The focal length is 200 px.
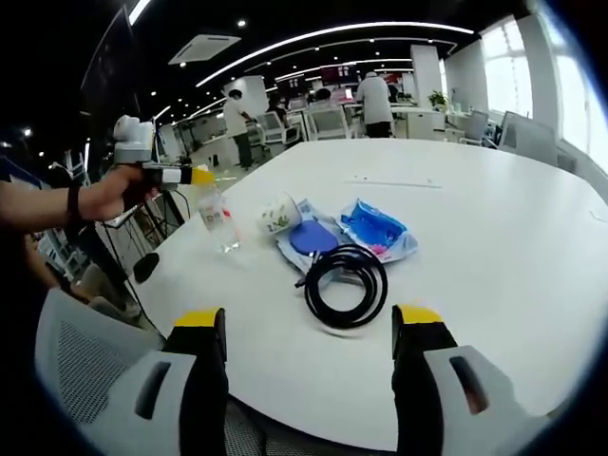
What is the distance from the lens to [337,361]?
191 millimetres

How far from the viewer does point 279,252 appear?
37.7 cm

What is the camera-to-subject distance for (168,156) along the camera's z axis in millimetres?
4575

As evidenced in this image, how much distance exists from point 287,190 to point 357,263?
0.39 m

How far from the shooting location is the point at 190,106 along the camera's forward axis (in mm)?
4586

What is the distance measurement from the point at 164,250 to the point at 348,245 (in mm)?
503

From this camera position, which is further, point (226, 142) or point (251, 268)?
point (226, 142)

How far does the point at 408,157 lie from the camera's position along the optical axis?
691mm

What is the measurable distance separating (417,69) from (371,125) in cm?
338.9

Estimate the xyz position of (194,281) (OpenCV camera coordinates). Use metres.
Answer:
(-0.226, 0.114, 0.345)

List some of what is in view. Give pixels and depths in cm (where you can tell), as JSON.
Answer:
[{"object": "coiled black cable", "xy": [347, 283]}, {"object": "grey mesh chair", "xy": [85, 380]}, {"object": "white table", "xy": [494, 247]}, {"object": "blue packet", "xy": [376, 228], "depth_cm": 33.9}, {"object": "patterned cup", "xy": [278, 214], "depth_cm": 37.6}, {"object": "plastic bag", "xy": [313, 237], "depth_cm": 37.4}]

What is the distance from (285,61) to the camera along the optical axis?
447.2 cm

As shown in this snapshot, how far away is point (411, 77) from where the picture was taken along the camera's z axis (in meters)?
3.82

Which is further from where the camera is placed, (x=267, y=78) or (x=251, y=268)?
(x=267, y=78)

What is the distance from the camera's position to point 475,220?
0.32 meters

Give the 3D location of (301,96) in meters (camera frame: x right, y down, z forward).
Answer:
(-0.103, -2.318, 3.107)

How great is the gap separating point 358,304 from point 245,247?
10.28 inches

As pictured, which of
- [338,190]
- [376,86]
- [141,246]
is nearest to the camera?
[338,190]
